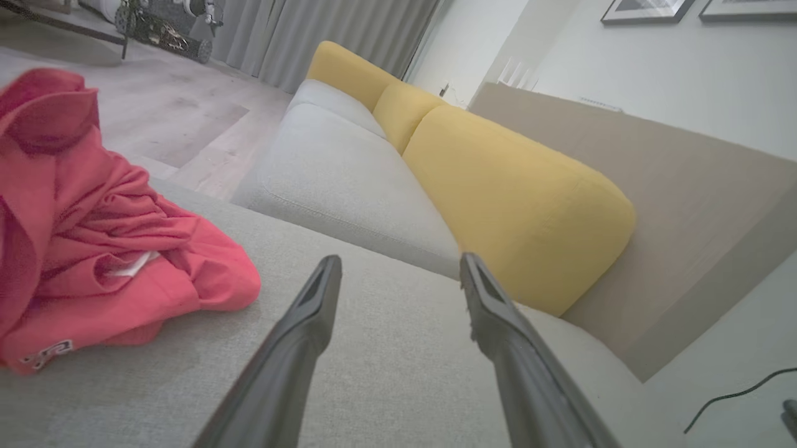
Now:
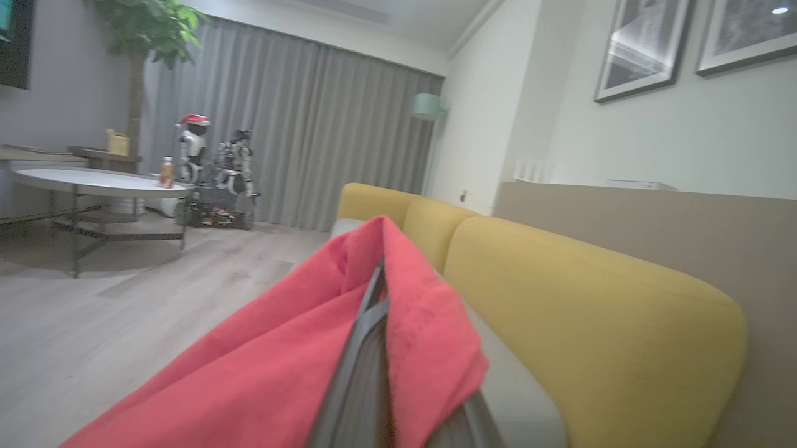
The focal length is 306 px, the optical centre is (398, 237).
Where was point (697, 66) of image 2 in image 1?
[704, 9]
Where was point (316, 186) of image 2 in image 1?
[289, 37]
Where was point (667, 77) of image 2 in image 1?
[674, 13]
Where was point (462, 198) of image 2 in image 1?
[442, 92]
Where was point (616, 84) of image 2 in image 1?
[626, 8]
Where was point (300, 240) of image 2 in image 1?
[260, 92]
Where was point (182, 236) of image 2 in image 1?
[123, 44]
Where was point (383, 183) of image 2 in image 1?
[366, 53]
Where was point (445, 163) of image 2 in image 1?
[436, 52]
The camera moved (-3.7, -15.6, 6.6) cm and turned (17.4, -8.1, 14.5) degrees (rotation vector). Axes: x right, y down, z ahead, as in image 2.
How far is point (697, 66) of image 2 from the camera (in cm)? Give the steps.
In image 1: (704, 9)
Lens distortion: too large to triangulate
Estimated depth ≈ 102.9 cm
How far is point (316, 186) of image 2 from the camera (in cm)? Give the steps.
In image 1: (289, 37)
Lens distortion: small
Corrected for the turn = (289, 37) rotated by (-17.4, 8.1, -14.5) degrees = (317, 177)
Disparity in y = 177 − 186 = -9 px, too small to triangulate
Estimated depth ≈ 352.2 cm
